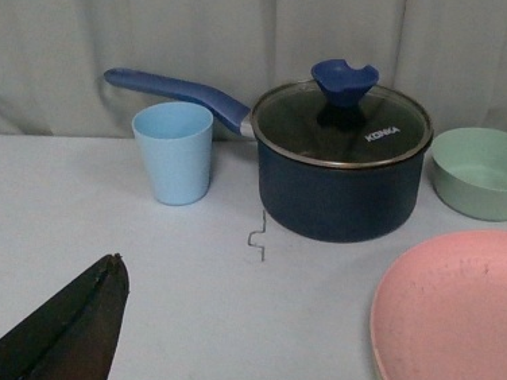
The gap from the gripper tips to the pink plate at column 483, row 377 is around thirty-two centimetres.
